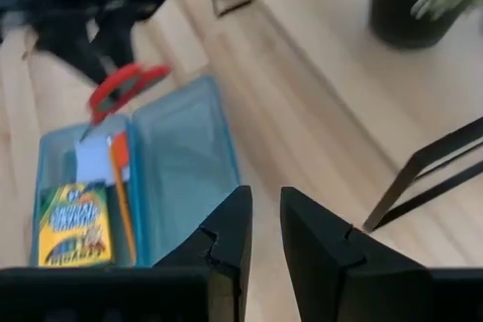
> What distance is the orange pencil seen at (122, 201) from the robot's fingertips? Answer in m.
Roughly 0.334 m.
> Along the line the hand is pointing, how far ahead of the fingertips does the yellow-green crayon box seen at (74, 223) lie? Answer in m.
Roughly 0.217 m.
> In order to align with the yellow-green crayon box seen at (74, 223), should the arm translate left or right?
Left.
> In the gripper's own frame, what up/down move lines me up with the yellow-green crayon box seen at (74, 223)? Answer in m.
Down: 0.157 m.
